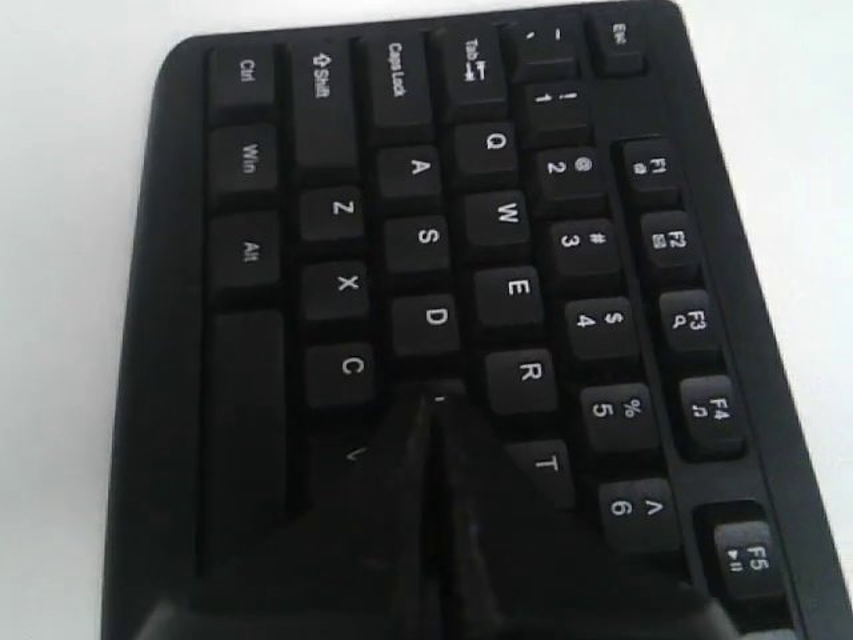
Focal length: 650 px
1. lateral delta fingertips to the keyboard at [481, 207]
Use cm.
1.2 centimeters right
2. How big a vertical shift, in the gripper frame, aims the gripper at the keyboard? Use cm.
3.9 centimeters up
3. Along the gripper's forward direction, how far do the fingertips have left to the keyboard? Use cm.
about 4.8 centimeters
